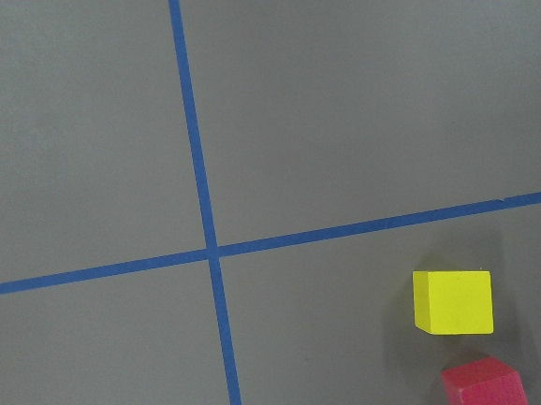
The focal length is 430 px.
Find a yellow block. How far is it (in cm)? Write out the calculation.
Position in the image: (452, 299)
Endpoints: (414, 303), (491, 303)
Size in the image = 491 − 414 = 77 px
True size ≈ 6.4 cm
Depth = focal length × true size ÷ size in the image = 430 × 6.4 ÷ 77 = 35.7 cm
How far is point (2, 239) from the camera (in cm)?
40.4
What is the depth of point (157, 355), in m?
0.395
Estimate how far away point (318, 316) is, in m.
0.395
